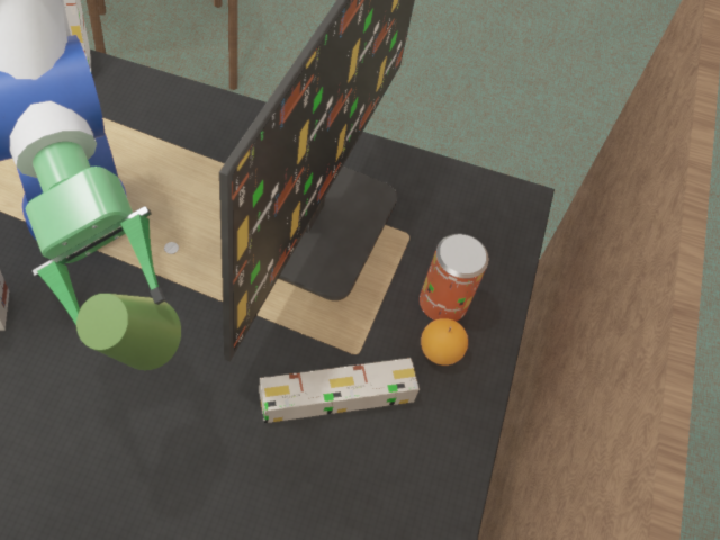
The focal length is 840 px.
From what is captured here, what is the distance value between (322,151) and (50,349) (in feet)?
1.395

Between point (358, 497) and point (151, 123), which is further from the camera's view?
point (151, 123)

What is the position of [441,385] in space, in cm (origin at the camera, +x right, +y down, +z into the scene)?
(10.4, 14.8, 108.1)

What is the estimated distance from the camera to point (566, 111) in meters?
2.693

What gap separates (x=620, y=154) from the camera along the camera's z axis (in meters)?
1.060

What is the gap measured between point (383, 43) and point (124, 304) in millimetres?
538

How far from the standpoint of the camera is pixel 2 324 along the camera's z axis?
1.035 metres

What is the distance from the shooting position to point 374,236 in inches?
46.56

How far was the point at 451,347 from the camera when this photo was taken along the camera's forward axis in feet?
3.466

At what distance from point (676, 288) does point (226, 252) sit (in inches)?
15.56

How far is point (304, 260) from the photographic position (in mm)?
1147

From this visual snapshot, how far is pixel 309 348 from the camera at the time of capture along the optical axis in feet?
3.564

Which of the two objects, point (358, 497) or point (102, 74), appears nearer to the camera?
point (358, 497)

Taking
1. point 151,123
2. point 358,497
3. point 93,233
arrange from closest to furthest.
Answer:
point 93,233
point 358,497
point 151,123

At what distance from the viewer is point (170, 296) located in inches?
43.38

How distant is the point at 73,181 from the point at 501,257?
0.636 metres

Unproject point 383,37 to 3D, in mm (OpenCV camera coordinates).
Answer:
(29, -297, 1073)
